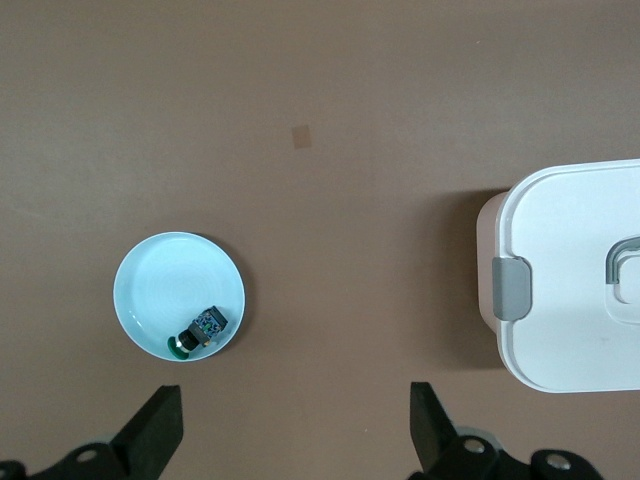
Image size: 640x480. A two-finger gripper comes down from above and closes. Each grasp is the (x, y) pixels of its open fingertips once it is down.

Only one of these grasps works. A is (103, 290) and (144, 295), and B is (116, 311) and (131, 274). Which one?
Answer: A

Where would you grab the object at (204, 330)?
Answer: [[191, 311], [220, 355]]

